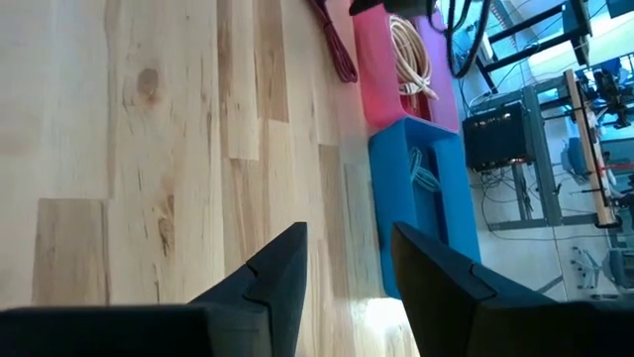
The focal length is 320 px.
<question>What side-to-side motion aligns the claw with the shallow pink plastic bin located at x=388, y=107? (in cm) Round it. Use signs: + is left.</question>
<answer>-8</answer>
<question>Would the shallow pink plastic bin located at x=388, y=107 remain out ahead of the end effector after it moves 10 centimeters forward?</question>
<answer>Yes.</answer>
